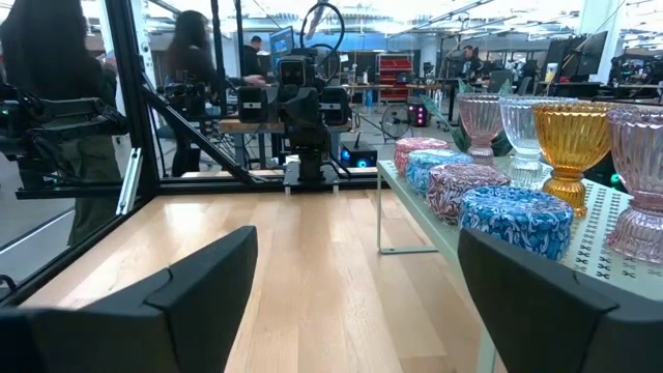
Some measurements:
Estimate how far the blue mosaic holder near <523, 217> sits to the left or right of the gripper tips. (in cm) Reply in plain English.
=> The lateral offset of the blue mosaic holder near <523, 217> from the gripper fingertips is 9.4 centimetres to the right.
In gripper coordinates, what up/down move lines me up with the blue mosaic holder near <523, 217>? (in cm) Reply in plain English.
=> The up/down offset of the blue mosaic holder near <523, 217> from the tool axis, in the end effector's frame, is 2.4 centimetres down.
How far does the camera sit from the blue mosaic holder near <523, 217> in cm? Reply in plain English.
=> The blue mosaic holder near <523, 217> sits 18.1 centimetres from the camera.
